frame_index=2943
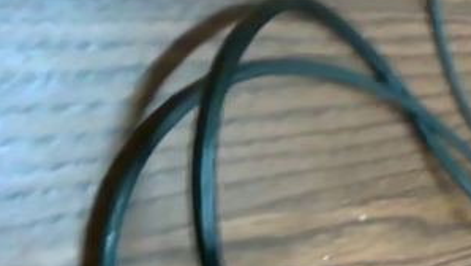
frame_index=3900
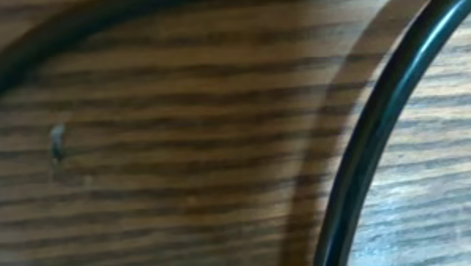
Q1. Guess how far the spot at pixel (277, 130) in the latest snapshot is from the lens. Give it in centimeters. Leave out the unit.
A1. 8.2

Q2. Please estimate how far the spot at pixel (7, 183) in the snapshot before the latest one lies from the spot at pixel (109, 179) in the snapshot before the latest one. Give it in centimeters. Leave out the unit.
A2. 1.9

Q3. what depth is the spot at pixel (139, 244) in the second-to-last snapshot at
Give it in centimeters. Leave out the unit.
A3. 11.8

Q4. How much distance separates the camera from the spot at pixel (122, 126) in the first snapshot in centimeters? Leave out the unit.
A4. 11.6

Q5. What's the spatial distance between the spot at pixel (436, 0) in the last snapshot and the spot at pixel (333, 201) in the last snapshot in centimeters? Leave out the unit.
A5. 3.5

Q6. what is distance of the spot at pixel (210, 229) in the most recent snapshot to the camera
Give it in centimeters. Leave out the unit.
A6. 8.8

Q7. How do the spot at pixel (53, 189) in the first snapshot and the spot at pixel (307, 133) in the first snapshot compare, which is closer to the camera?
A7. spot at pixel (53, 189) in the first snapshot

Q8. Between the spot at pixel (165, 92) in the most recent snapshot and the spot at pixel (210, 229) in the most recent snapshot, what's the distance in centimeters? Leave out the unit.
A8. 2.4

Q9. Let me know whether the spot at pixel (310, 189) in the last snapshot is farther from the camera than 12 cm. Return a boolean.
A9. False

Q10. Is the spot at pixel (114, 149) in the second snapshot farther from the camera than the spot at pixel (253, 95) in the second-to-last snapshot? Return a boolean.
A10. False

